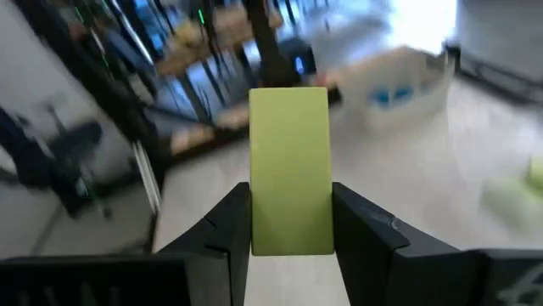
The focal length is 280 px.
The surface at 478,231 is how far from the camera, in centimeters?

Approximately 34.3 cm.

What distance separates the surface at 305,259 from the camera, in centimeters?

Approximately 38.9 cm.

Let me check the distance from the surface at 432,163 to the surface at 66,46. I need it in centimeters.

Approximately 67.1 cm.

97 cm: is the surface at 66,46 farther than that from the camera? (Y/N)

N.

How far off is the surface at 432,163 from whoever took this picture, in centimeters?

Approximately 43.7 cm.

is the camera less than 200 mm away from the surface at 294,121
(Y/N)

Y.

